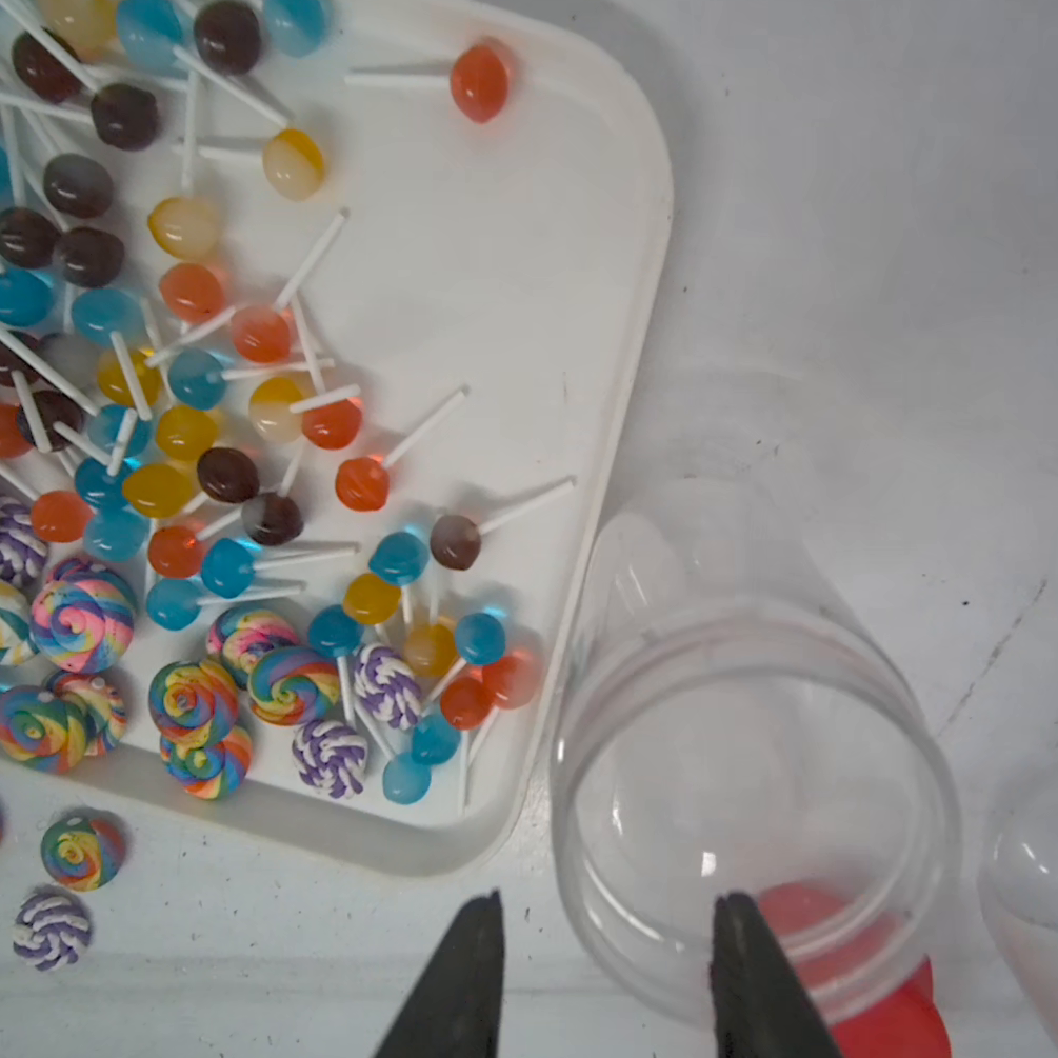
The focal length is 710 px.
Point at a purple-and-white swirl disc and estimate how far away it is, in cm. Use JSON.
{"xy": [55, 929], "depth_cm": 24.1}
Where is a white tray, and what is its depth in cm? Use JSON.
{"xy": [490, 275], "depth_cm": 18.7}
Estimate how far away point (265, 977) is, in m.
0.245
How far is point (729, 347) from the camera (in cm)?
18.9
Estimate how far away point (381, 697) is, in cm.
20.7
